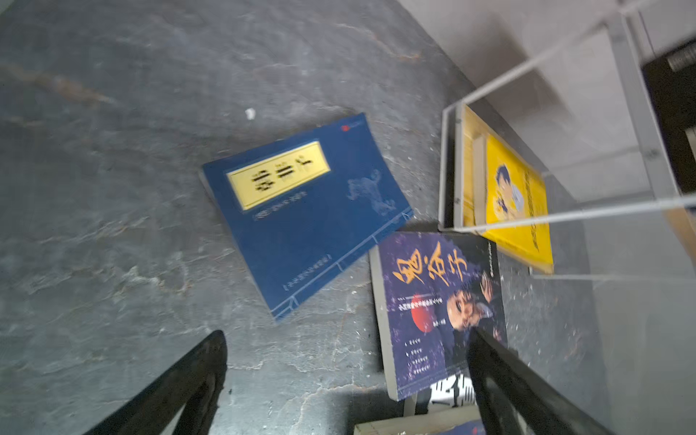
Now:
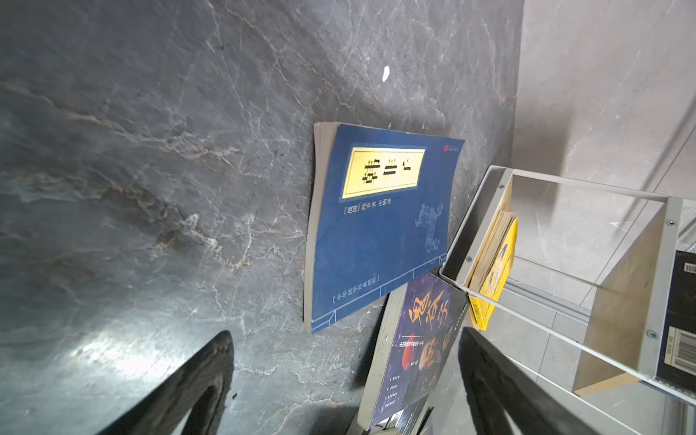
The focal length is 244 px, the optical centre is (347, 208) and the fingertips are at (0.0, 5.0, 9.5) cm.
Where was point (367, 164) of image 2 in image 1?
[253, 177]
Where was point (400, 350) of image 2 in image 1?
[403, 313]
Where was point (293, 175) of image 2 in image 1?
[201, 213]
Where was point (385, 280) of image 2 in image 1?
[339, 255]
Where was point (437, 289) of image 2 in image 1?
[429, 243]
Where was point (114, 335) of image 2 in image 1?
[109, 358]
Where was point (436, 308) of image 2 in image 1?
[442, 261]
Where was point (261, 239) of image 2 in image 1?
[195, 265]
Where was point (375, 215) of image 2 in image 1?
[292, 210]
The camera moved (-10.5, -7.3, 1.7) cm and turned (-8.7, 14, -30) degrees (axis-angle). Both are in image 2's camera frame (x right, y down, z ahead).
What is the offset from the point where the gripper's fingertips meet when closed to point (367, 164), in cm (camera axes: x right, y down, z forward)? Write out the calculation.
In image 1: (253, 177)
Lens distortion: small
Without the rotation = (253, 177) rotated by (8.7, -14, 30) degrees = (217, 65)
Disparity in x = 217 - 367 = -150 px
Pixels from centre = 217 - 347 = -130 px
Depth = (focal length · move right - pixels from centre · move ahead) / disparity = (244 · (-10.5) - (-130) · 1.7) / (-150) = (-2562 - (-221)) / (-150) = -2341 / (-150) = 15.6 cm
Right of the camera = (x - centre x) · depth / focal length = (367 - 347) · 15.6 / 244 = 1.3 cm
Down from the camera = (y - centre y) · depth / focal length = (164 - 208) · 15.6 / 244 = -2.8 cm
From the fingertips = (right, down, depth) - fingertips = (1.3, -2.8, 15.6) - (0.0, 5.0, 9.5) = (1.3, -7.8, 6.1) cm
Is that point where the fingertips would close? no
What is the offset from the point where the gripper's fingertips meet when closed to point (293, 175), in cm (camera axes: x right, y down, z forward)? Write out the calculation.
In image 1: (201, 213)
Lens distortion: small
Without the rotation = (201, 213) rotated by (8.7, -14, 30) degrees = (133, 64)
Disparity in x = 133 - 293 = -160 px
Pixels from centre = 133 - 347 = -214 px
Depth = (focal length · move right - pixels from centre · move ahead) / disparity = (244 · (-10.5) - (-214) · 1.7) / (-160) = (-2562 - (-363.8)) / (-160) = -2198.2 / (-160) = 13.7 cm
Right of the camera = (x - centre x) · depth / focal length = (293 - 347) · 13.7 / 244 = -3.0 cm
Down from the camera = (y - centre y) · depth / focal length = (175 - 208) · 13.7 / 244 = -1.9 cm
From the fingertips = (right, down, depth) - fingertips = (-3.0, -1.9, 13.7) - (0.0, 5.0, 9.5) = (-3.0, -6.9, 4.2) cm
Is that point where the fingertips would close? no
